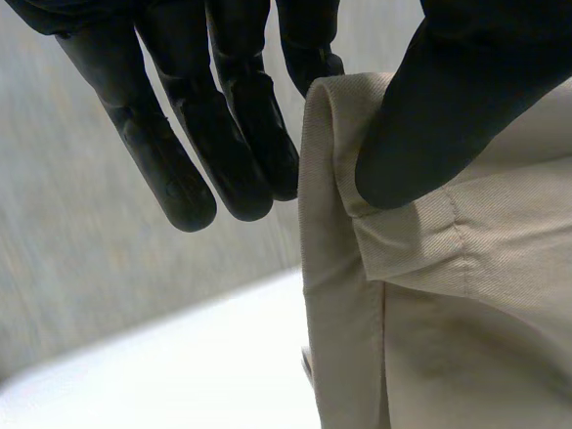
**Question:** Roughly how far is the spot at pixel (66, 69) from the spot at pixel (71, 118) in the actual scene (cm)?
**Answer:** My estimate is 7.9 centimeters.

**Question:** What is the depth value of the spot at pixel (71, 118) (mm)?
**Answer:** About 659 millimeters from the camera.

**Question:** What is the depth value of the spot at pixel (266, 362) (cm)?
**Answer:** Its depth is about 57.6 centimeters.

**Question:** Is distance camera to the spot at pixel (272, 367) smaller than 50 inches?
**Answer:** Yes.

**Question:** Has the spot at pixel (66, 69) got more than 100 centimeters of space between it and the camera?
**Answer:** No.

